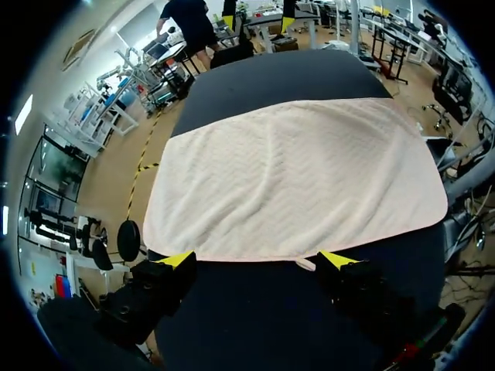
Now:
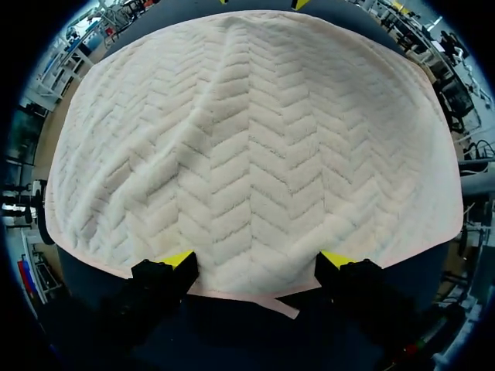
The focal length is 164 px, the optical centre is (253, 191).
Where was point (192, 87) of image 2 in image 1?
[259, 168]
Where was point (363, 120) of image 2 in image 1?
[340, 170]
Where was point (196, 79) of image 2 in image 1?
[259, 164]
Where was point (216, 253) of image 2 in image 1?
[278, 239]
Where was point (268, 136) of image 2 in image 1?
[295, 189]
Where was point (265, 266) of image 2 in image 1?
[299, 242]
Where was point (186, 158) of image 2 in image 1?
[263, 202]
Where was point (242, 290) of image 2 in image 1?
[288, 254]
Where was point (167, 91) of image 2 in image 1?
[246, 170]
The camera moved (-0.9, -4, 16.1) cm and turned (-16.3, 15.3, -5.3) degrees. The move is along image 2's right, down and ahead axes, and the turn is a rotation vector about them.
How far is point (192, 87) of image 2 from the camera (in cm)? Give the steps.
Match in image 1: (259, 168)
Lens distortion: too large to triangulate
Depth ≈ 10.9 cm
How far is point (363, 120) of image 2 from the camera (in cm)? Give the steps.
Match in image 1: (340, 170)
Lens distortion: too large to triangulate
Depth ≈ 11.1 cm
